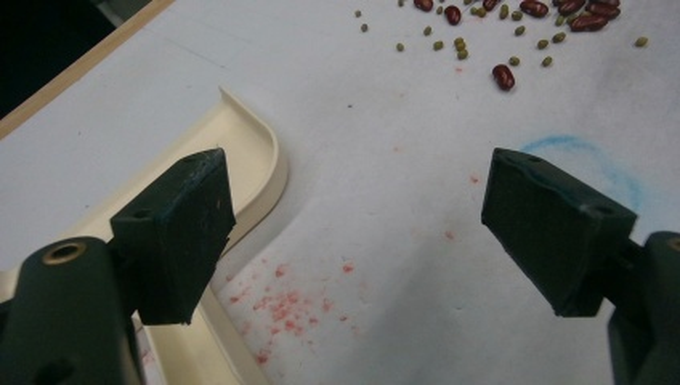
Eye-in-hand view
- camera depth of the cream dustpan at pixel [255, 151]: 20 cm
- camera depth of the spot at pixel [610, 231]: 7 cm
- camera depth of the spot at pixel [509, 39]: 19 cm
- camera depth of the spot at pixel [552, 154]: 15 cm
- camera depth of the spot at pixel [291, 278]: 16 cm
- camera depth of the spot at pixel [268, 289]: 16 cm
